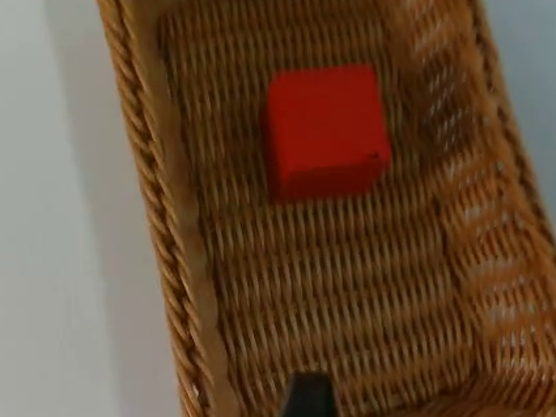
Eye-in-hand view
> What's the depth of the basket at (136, 140) in this frame in centimeters?
35.8 cm
> I want the depth gap: how far behind the spot at (529, 382) is the spot at (408, 93) in centimeters?
6.0 cm
> From where this photo was taken, how far away is the cube at (326, 131) in centimeters?
37.1 cm
> Give the 3D distance separating the cube at (326, 131) and the basket at (136, 140). Measure in centimeters.
8.7 cm
> Depth estimate for the spot at (331, 264), please. Measure in centimeters.
41.0 cm
> What distance is the spot at (487, 328) from the camera at in centimeters?
40.9 cm
> Where along the depth axis is the spot at (221, 145), counting from the camera in centimeters?
42.0 cm
> Can you tell how far the spot at (302, 140) is from the camera in centimeters?
36.8 cm
